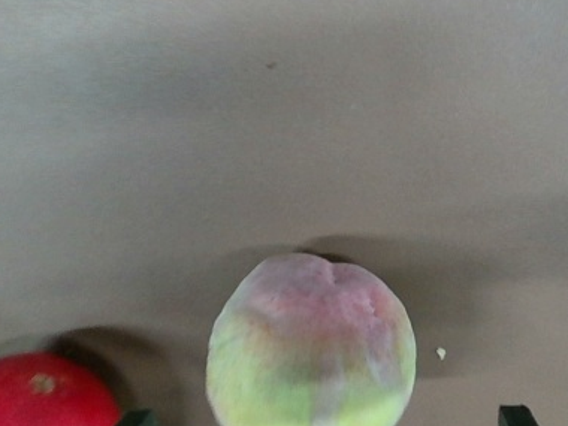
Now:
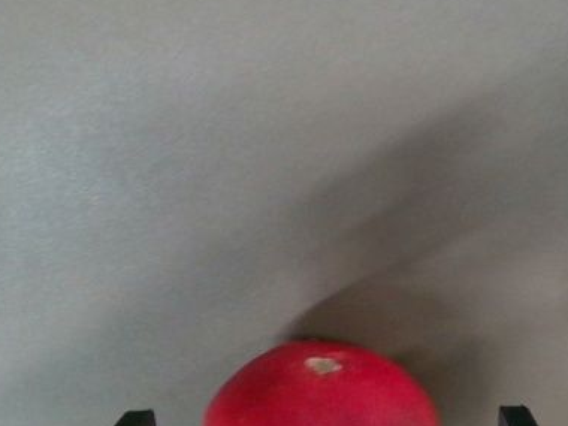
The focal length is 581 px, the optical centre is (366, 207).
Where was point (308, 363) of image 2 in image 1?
[33, 380]
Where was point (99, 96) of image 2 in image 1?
out of view
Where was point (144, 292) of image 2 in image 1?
out of view
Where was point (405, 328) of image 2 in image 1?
[134, 369]
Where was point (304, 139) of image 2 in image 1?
[97, 219]
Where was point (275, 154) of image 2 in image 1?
[74, 221]
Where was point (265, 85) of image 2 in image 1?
[79, 174]
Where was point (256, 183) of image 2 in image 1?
[54, 234]
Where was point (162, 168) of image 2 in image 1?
out of view
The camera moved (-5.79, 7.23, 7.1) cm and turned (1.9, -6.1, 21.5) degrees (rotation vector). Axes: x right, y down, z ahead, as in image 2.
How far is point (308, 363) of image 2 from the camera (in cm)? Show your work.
Same point in image 1: (33, 380)
Lens distortion: small
Corrected for the turn = (33, 380) rotated by (-1.9, 6.1, -21.5) degrees = (191, 488)
Shift in y = 488 - 363 = 125 px
Pixels from centre = 488 - 207 = 281 px
Depth = (focal length * move down - pixels from centre * move ahead) / shift = (581 * 7.23 - 281 * 7.1) / 125 = (4200.63 - 1995.1) / 125 = 2205.53 / 125 = 17.6 cm
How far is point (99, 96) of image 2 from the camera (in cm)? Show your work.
Same point in image 1: out of view, so can't triangulate
Estimated depth ≈ 18.4 cm
